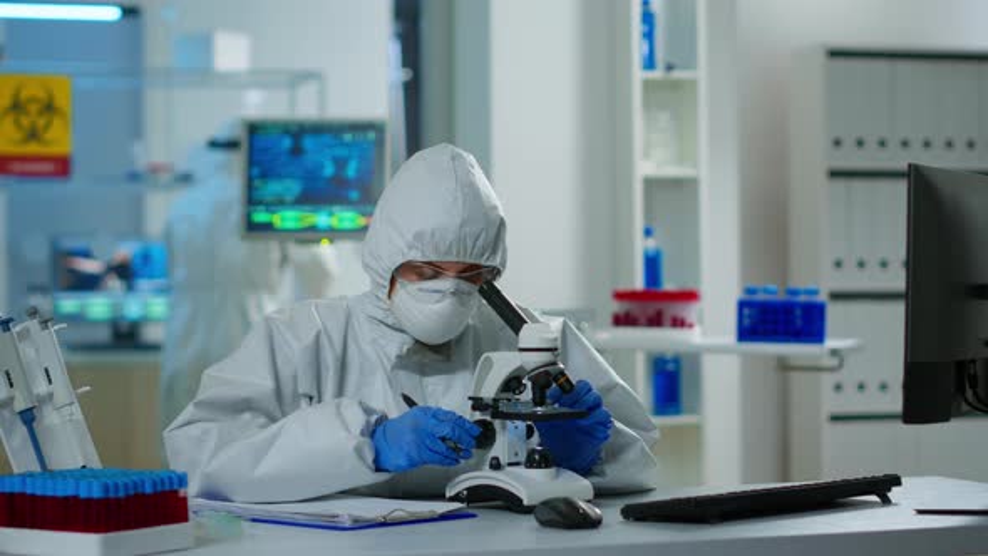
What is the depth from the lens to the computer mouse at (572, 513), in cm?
202.0
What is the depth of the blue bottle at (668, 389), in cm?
483.6
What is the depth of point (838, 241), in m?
4.832
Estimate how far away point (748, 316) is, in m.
4.262
